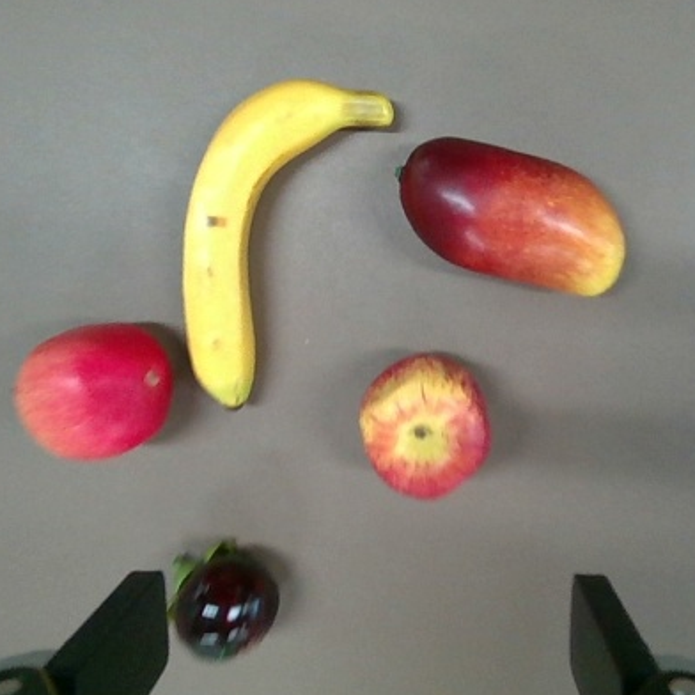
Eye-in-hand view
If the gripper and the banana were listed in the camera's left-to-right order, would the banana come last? no
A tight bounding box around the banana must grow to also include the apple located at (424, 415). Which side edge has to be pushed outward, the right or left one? right
